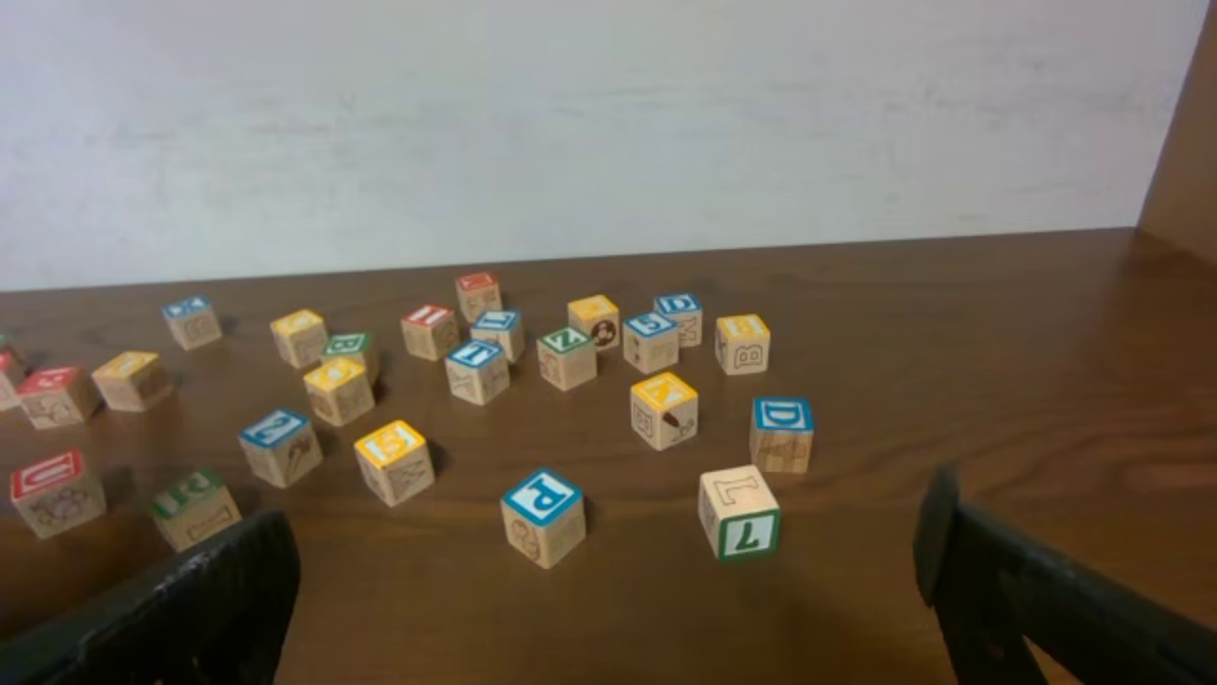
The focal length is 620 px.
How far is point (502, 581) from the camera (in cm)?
29.6
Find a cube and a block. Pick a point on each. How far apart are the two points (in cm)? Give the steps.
Cube: at (736, 505), depth ≈ 29.0 cm
Block: at (542, 503), depth ≈ 29.5 cm
Offset in the image plane ≈ 9.2 cm
Depth offset = 29.5 − 29.0 = 0.5 cm
Total distance = √(offset in the image plane² + depth offset²) = √(9.2² + 0.5²) = 9.2 cm
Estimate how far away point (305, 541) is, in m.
0.323
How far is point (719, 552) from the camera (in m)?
0.297
